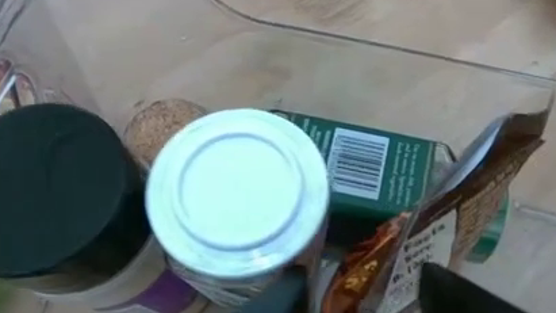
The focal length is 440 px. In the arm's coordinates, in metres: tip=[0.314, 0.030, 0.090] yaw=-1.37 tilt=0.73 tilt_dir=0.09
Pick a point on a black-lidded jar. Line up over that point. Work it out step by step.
Black-lidded jar: at (42, 194)
Going straight down, the gripper lands at: (342, 296)
Error right in the picture ≈ -0.077 m
Error up in the picture ≈ 0.017 m
Picture right, in the arm's axes = (cos(yaw), sin(yaw)) = (cos(-1.37), sin(-1.37)) = (0.199, -0.980)
Picture up, in the arm's axes = (-sin(yaw), cos(yaw)) = (0.980, 0.199)
Move = error right · picture right + error up · picture up = -0.077 · (0.199, -0.980) + 0.017 · (0.980, 0.199) = (0.001, 0.079) m
Goal = tip + move = (0.314, 0.030) + (0.001, 0.079) = (0.315, 0.109) m
Distance to move = √(0.001² + 0.079²) = 0.079 m
Lined up already (within 0.02 m)? 0.079 ≥ 0.02, so no
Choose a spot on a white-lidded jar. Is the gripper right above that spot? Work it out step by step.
White-lidded jar: at (237, 194)
Going straight down, the gripper lands at: (342, 296)
Error right in the picture ≈ -0.032 m
Error up in the picture ≈ 0.019 m
Picture right, in the arm's axes = (cos(yaw), sin(yaw)) = (cos(-1.37), sin(-1.37)) = (0.199, -0.980)
Picture up, in the arm's axes = (-sin(yaw), cos(yaw)) = (0.980, 0.199)
Move = error right · picture right + error up · picture up = -0.032 · (0.199, -0.980) + 0.019 · (0.980, 0.199) = (0.012, 0.035) m
Goal = tip + move = (0.314, 0.030) + (0.012, 0.035) = (0.326, 0.065) m
Distance to move = √(0.012² + 0.035²) = 0.037 m
Lined up (within 0.02 m)? 0.037 ≥ 0.02, so no
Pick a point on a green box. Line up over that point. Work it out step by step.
Green box: at (376, 172)
Going straight down, the gripper lands at: (342, 296)
Error right in the picture ≈ 0.018 m
Error up in the picture ≈ 0.055 m
Picture right, in the arm's axes = (cos(yaw), sin(yaw)) = (cos(-1.37), sin(-1.37)) = (0.199, -0.980)
Picture up, in the arm's axes = (-sin(yaw), cos(yaw)) = (0.980, 0.199)
Move = error right · picture right + error up · picture up = 0.018 · (0.199, -0.980) + 0.055 · (0.980, 0.199) = (0.057, -0.007) m
Goal = tip + move = (0.314, 0.030) + (0.057, -0.007) = (0.371, 0.023) m
Distance to move = √(0.057² + (-0.007)²) = 0.057 m
Lined up already (within 0.02 m)? 0.057 ≥ 0.02, so no
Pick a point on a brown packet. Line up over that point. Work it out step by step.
Brown packet: at (422, 249)
Going straight down, the gripper lands at: (342, 296)
Error right in the picture ≈ 0.021 m
Error up in the picture ≈ 0.011 m
Picture right, in the arm's axes = (cos(yaw), sin(yaw)) = (cos(-1.37), sin(-1.37)) = (0.199, -0.980)
Picture up, in the arm's axes = (-sin(yaw), cos(yaw)) = (0.980, 0.199)
Move = error right · picture right + error up · picture up = 0.021 · (0.199, -0.980) + 0.011 · (0.980, 0.199) = (0.015, -0.018) m
Goal = tip + move = (0.314, 0.030) + (0.015, -0.018) = (0.329, 0.012) m
Distance to move = √(0.015² + (-0.018)²) = 0.023 m
Lined up already (within 0.02 m)? 0.023 ≥ 0.02, so no
